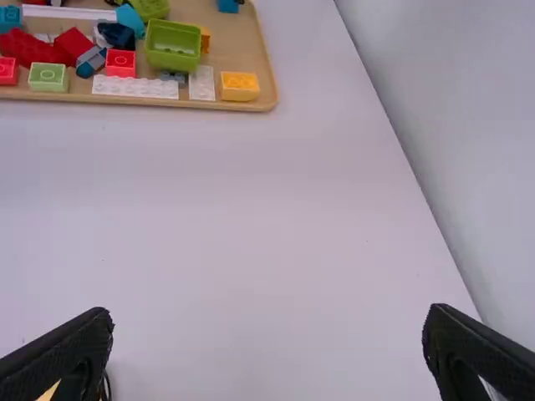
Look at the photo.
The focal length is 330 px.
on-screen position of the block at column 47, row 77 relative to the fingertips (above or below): above
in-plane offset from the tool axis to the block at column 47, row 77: left 9.6 inches; up 1.7 inches
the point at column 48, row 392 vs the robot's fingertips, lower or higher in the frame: lower
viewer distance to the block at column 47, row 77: 14.0 inches
